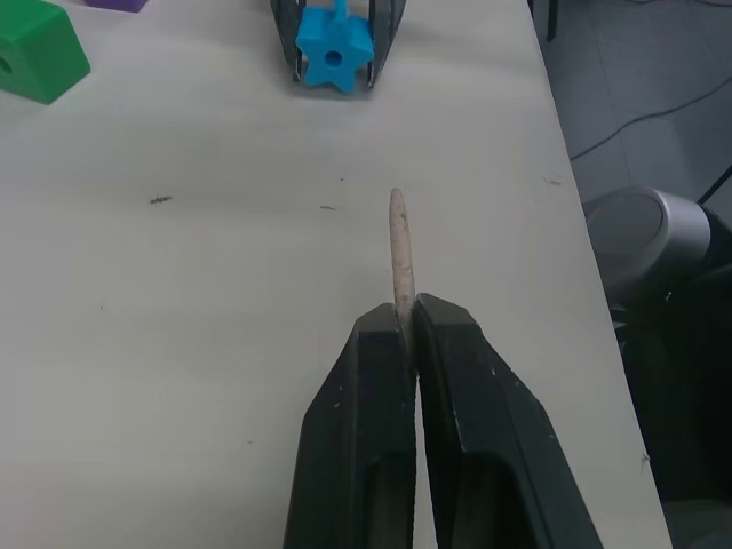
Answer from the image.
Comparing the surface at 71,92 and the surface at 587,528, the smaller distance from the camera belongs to the surface at 587,528.
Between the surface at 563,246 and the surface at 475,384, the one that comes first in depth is the surface at 475,384.
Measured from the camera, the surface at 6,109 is 19 cm away.
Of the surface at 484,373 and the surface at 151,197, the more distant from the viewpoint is the surface at 151,197.
